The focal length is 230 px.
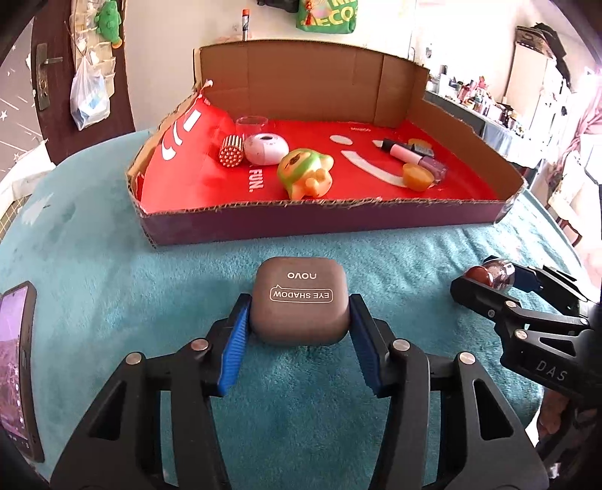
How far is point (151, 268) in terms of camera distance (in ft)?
0.457

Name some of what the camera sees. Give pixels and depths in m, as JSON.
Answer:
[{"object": "box", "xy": [320, 222], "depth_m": 0.154}, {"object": "compact", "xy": [298, 301], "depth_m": 0.106}, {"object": "toy", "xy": [304, 172], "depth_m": 0.172}, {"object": "white case", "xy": [266, 147], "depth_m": 0.216}, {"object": "towel", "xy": [112, 264], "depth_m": 0.137}, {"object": "beaded cylinder", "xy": [230, 150], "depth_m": 0.216}]

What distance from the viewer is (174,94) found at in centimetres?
100.6

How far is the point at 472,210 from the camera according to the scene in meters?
0.168

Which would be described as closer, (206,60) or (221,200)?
(221,200)

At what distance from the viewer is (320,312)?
0.103 m

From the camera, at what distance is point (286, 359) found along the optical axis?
0.360 ft

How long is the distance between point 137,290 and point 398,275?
0.181m

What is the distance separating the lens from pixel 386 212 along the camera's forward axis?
153 millimetres

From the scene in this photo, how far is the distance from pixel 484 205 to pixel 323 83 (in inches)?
11.24

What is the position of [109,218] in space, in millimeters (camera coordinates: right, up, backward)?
(-185, 21, -170)

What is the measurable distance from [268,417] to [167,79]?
1.496m

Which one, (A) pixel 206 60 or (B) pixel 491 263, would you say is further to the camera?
(A) pixel 206 60

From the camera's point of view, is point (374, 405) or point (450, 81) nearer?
point (374, 405)

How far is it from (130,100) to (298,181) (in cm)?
148.9

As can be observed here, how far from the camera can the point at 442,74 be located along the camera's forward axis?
3.491 feet

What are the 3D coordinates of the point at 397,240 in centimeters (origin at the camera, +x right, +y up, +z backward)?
(8.0, 0.0, -17.6)

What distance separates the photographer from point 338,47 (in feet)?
0.838
